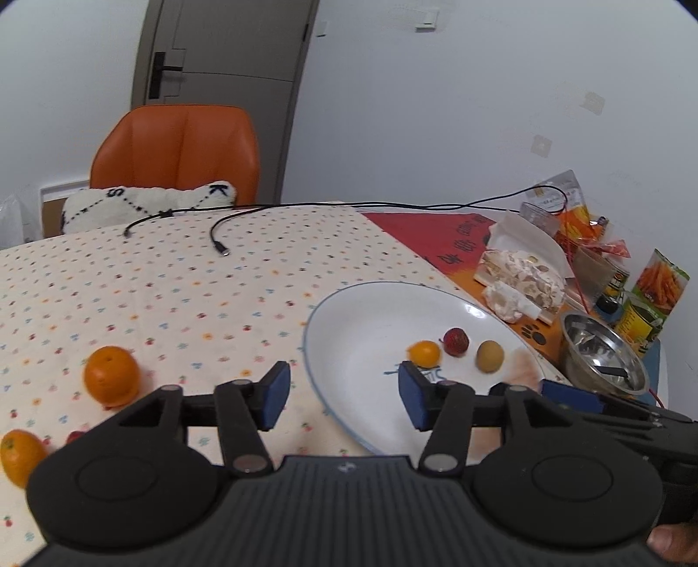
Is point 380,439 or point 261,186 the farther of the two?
point 261,186

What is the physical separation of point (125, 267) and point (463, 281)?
0.449 meters

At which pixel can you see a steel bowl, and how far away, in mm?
(604, 360), 311 mm

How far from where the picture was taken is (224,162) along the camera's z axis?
749 millimetres

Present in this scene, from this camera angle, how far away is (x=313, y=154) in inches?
59.55

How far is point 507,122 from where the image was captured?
74.6cm

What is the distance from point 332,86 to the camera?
130.9 centimetres

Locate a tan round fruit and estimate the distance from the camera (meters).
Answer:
(490,356), 0.265 meters

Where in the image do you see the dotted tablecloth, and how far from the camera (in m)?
(175, 283), 0.306 m

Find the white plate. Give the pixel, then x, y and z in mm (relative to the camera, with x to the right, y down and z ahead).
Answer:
(349, 314), at (2, 20, 281)

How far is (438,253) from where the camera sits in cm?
52.5

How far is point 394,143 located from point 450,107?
0.274 metres

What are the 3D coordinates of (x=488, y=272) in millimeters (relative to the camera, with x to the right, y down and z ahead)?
(207, -28, 444)

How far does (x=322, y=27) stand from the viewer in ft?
4.161

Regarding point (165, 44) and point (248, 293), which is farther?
point (165, 44)

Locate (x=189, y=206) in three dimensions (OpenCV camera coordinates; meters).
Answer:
(-0.375, -0.204, 0.693)

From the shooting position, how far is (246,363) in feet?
0.798

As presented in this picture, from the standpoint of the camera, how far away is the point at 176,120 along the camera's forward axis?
27.83 inches

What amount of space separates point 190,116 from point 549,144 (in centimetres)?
96.9

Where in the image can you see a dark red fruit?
(456, 341)

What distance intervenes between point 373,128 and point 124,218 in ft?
3.157

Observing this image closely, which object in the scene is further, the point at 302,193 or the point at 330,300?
the point at 302,193

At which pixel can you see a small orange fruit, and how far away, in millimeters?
(423, 353), 256 millimeters
